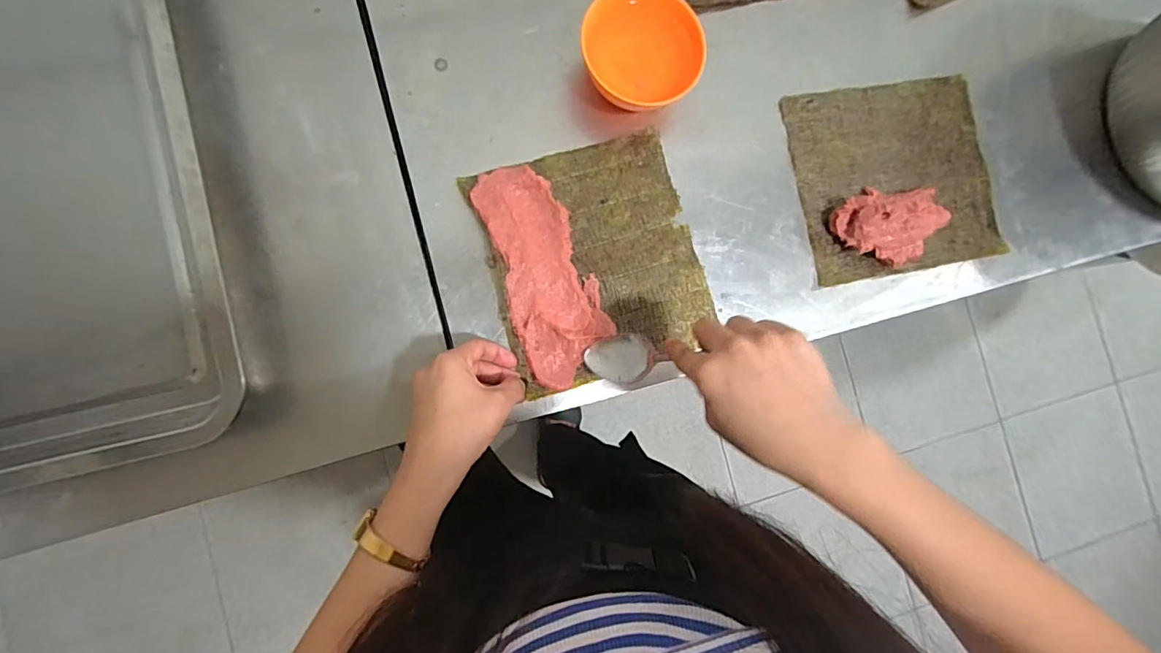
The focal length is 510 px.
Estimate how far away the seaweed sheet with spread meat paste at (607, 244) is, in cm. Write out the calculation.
Edges: (596, 143), (655, 344)
Actual size ≈ 18.2 cm
Size in pixels = √((655 - 596)² + (344 - 143)²) = 209 px
Depth = focal length · actual size / size in pixels = 510 · 18.2 / 209 = 44.4 cm
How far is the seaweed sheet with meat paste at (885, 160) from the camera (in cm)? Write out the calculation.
Edges: (866, 86), (908, 272)
Actual size ≈ 18.0 cm
Size in pixels = √((908 - 866)² + (272 - 86)²) = 191 px
Depth = focal length · actual size / size in pixels = 510 · 18.0 / 191 = 48.1 cm
